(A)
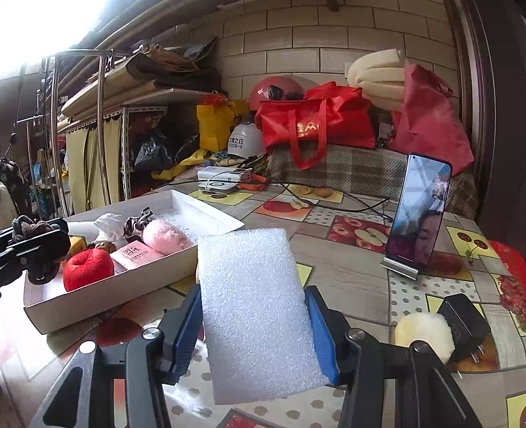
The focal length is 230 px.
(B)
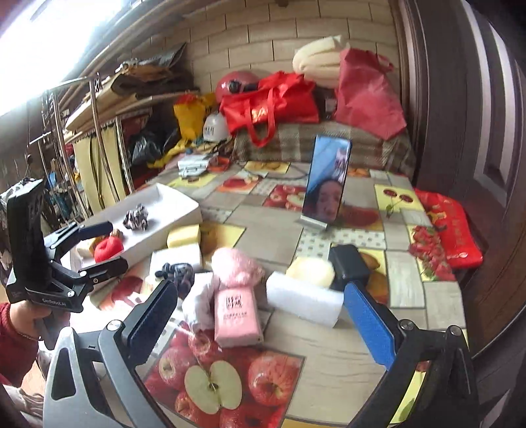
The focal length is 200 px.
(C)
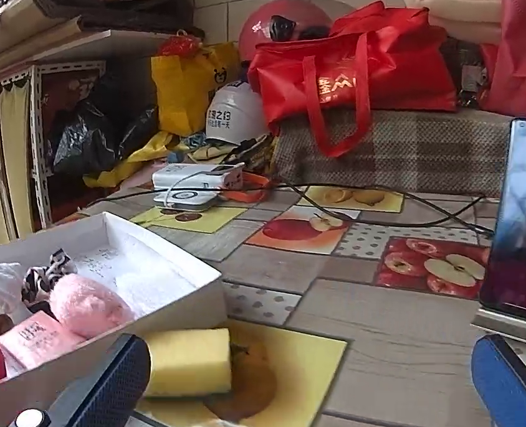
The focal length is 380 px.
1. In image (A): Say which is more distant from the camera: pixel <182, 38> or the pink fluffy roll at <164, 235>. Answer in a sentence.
Looking at pixel <182, 38> and the pink fluffy roll at <164, 235>, the one further back is pixel <182, 38>.
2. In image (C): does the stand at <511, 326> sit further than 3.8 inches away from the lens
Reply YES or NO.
YES
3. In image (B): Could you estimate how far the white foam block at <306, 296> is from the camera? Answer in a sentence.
The depth at the white foam block at <306, 296> is 7.8 inches.
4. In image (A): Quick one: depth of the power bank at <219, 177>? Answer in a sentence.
The power bank at <219, 177> has a depth from the camera of 24.9 inches.
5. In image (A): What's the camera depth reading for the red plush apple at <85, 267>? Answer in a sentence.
The estimated depth of the red plush apple at <85, 267> from the camera is 7.1 inches.
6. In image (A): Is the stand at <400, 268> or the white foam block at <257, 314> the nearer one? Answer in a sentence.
Comparing the stand at <400, 268> with the white foam block at <257, 314>, the nearer to the camera is the white foam block.
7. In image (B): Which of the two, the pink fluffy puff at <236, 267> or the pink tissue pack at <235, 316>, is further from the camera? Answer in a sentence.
Ranking the pink fluffy puff at <236, 267> and the pink tissue pack at <235, 316> by depth, the farther comes out as the pink fluffy puff.
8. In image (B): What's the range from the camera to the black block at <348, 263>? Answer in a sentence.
Measured from the camera, the black block at <348, 263> is 9.6 inches away.
